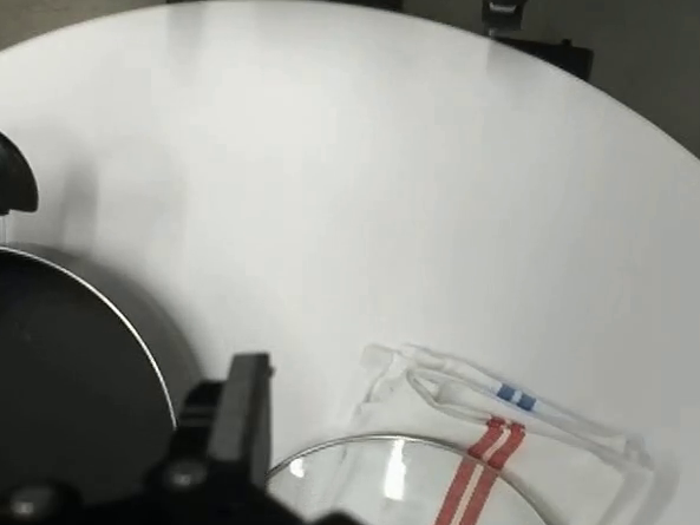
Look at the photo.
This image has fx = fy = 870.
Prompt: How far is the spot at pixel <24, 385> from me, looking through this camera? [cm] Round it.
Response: Maybe 60 centimetres.

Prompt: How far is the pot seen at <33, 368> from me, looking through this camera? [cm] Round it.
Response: Maybe 60 centimetres.

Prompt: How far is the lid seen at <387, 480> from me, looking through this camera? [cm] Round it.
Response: Maybe 55 centimetres.

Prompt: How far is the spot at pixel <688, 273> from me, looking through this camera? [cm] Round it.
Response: Maybe 55 centimetres.

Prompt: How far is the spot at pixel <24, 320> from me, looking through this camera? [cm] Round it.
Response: Maybe 60 centimetres.

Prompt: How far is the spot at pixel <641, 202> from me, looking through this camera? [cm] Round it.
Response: Maybe 56 centimetres.

